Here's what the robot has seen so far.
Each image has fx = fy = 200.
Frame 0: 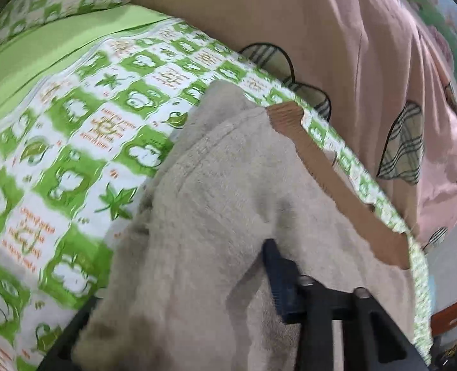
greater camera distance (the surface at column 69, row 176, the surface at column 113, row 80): the surface at column 113, row 80
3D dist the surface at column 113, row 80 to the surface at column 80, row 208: 0.119 m
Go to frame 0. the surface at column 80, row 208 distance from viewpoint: 0.089 m
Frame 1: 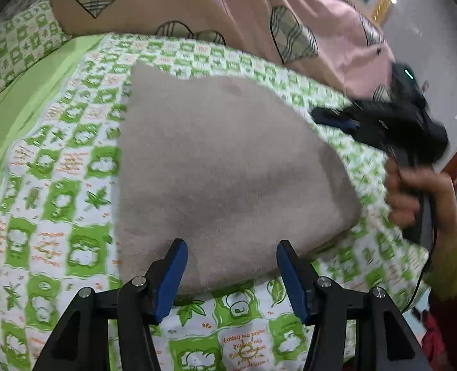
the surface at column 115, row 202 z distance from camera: 0.154 m
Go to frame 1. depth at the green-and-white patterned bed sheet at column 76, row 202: 0.139 m
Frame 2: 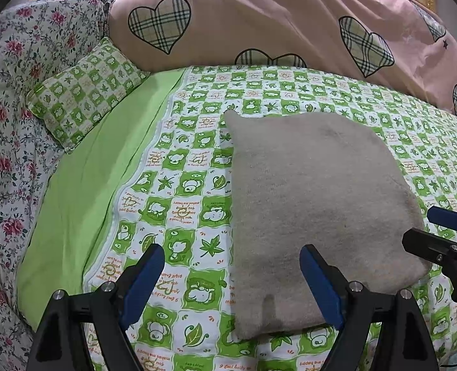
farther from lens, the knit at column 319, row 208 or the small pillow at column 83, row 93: the small pillow
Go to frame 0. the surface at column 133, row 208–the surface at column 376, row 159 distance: 0.446 m
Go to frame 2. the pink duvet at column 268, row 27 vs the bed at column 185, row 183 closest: the bed
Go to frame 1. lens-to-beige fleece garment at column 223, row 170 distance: 0.162 m
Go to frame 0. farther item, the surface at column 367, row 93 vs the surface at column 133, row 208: the surface at column 367, row 93
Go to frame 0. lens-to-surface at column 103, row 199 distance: 0.099 m
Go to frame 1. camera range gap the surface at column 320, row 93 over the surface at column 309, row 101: 0.080 m
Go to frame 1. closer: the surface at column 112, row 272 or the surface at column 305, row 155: the surface at column 112, row 272
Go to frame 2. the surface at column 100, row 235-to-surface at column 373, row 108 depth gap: 0.126 m
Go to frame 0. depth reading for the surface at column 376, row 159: 0.335 m
